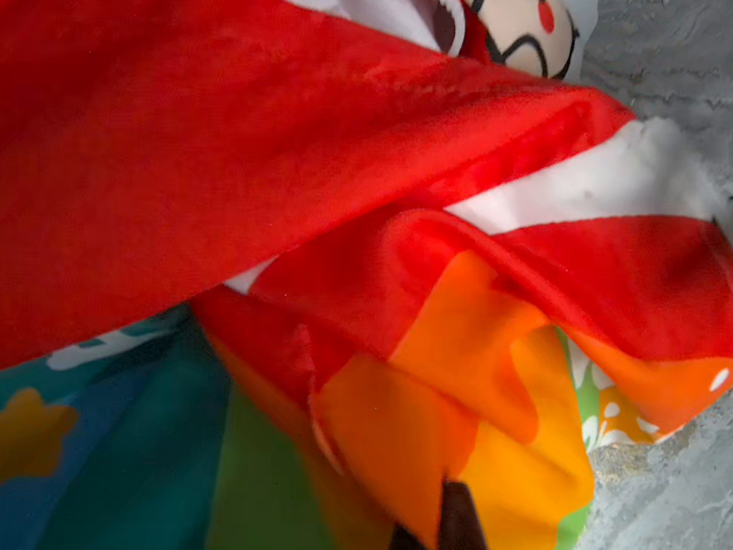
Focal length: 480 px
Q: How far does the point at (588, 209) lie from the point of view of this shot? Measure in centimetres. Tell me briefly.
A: Somewhere near 11.4 cm.
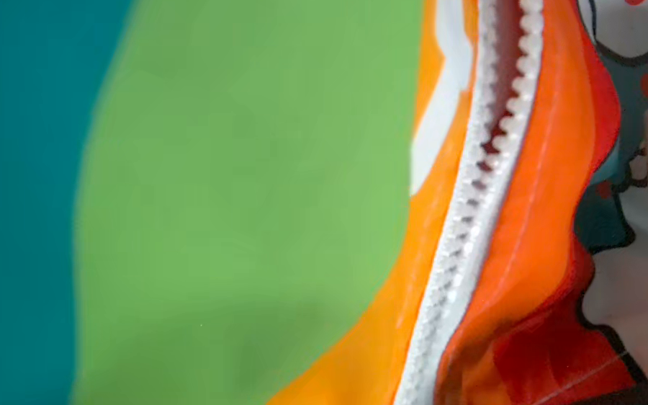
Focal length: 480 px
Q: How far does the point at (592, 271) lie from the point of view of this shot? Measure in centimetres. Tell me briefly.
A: Somewhere near 15.2 cm.
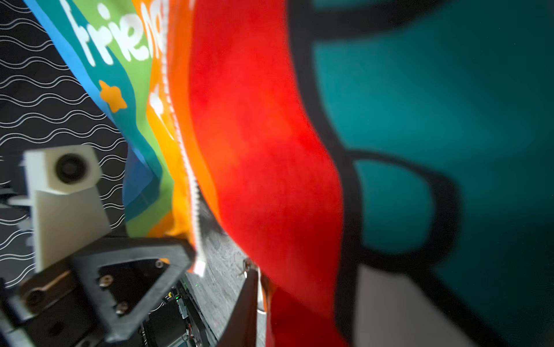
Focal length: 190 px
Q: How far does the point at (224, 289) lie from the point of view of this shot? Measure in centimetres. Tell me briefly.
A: Somewhere near 18.2 cm.
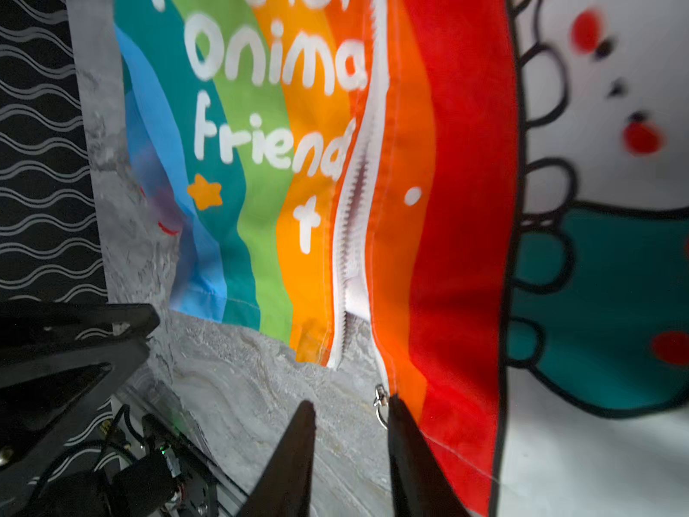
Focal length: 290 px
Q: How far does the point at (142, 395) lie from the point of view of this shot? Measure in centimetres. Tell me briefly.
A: Somewhere near 48.8 cm.
